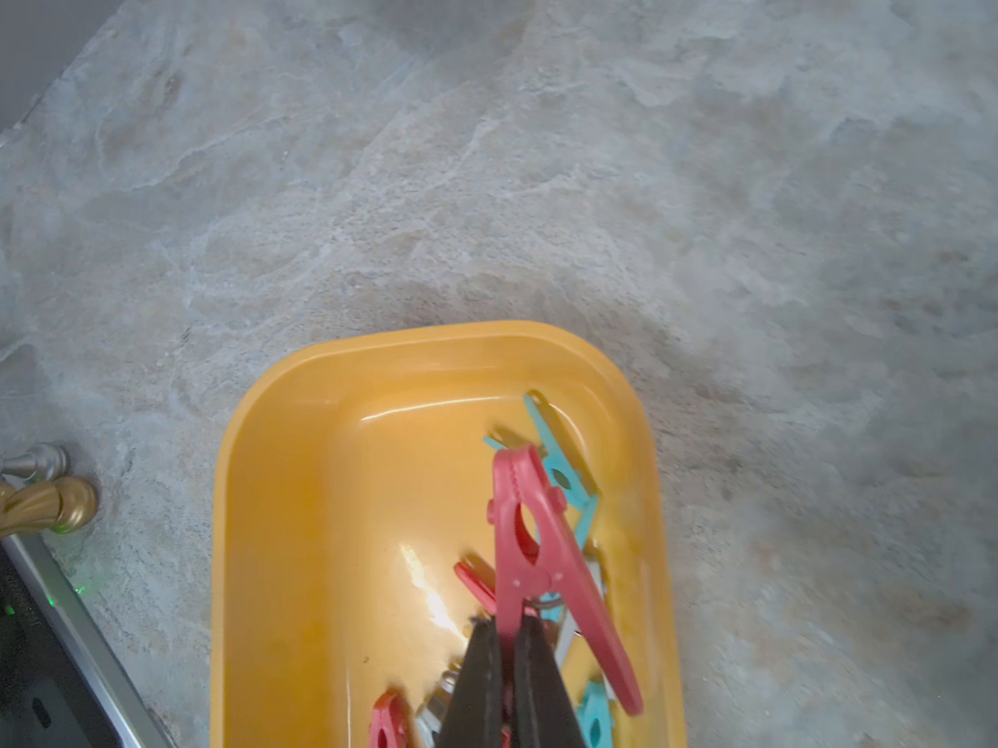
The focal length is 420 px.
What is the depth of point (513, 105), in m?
0.241
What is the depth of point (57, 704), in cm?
22.2
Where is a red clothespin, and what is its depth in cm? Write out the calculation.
Pixel: (537, 570)
Endpoints: (497, 610), (590, 573)
Size in the image = √((590 - 497)² + (610 - 573)²) = 100 px
Physical size ≈ 2.1 cm
Distance from the camera = focal length × physical size / size in the image = 420 × 2.1 / 100 = 8.8 cm
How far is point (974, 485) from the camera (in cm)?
18.5
